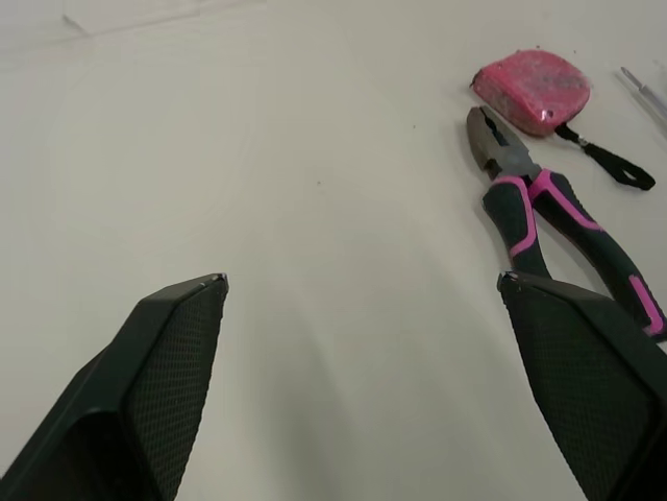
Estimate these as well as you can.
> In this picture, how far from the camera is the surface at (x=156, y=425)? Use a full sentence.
From the look of it, the surface at (x=156, y=425) is 6.4 cm from the camera.
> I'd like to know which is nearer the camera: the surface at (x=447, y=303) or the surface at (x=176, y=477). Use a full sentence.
Of the surface at (x=447, y=303) and the surface at (x=176, y=477), the lower depth value goes to the surface at (x=176, y=477).
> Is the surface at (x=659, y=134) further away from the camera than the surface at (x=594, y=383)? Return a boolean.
true
